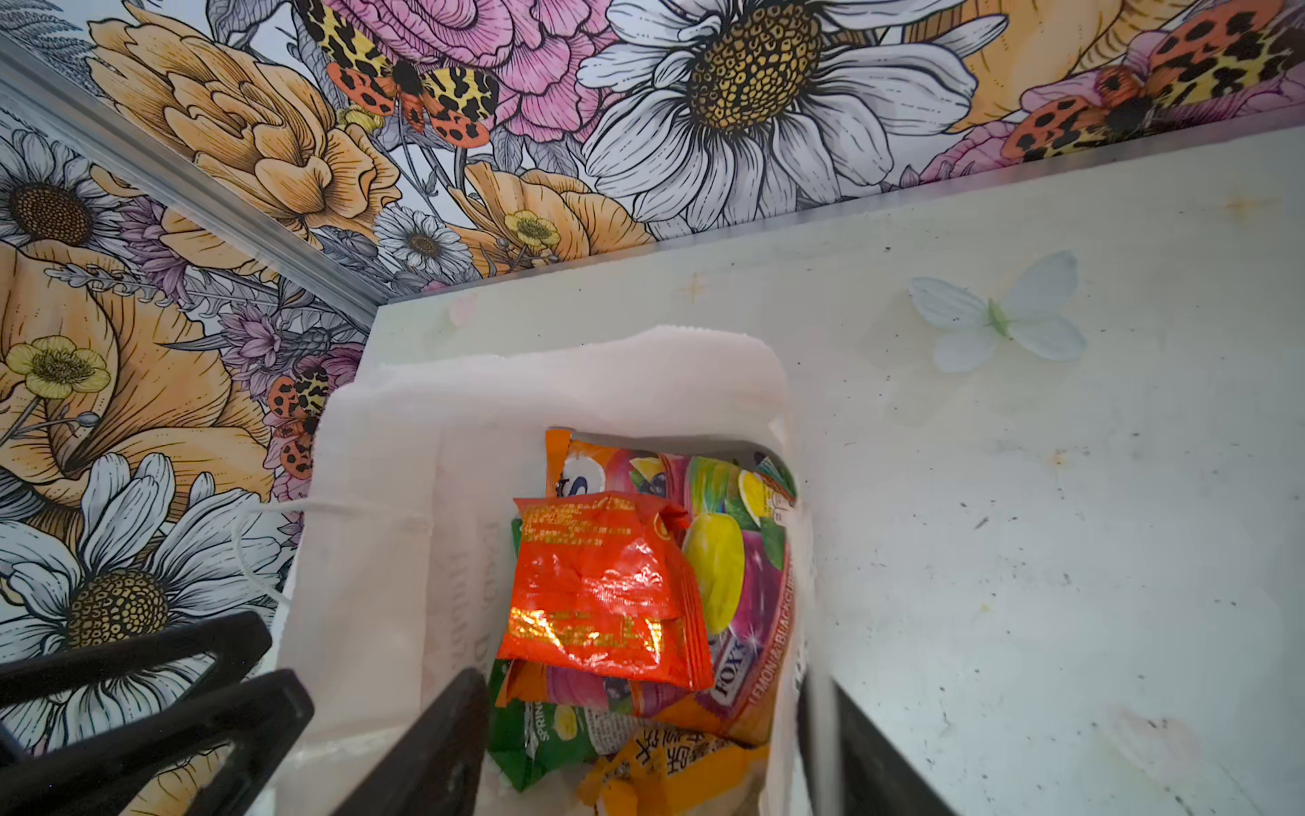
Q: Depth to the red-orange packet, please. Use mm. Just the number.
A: 190
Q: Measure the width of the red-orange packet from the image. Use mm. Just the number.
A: 79
